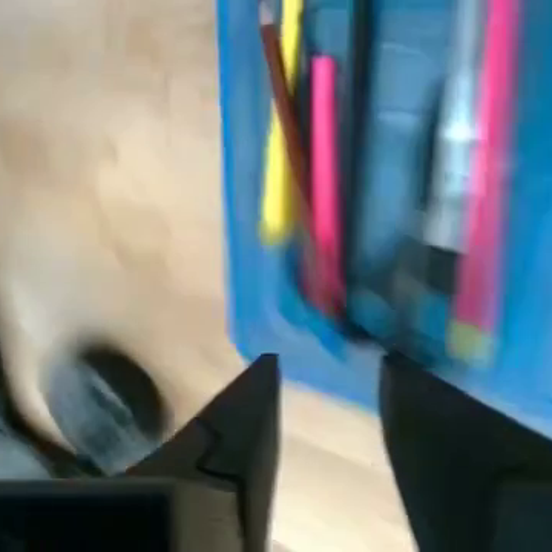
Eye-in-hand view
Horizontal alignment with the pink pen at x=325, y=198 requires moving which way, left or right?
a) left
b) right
b)
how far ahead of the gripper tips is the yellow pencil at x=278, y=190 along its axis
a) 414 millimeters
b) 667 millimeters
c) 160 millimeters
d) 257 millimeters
c)
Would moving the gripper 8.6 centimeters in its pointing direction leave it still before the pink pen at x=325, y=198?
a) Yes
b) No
a)
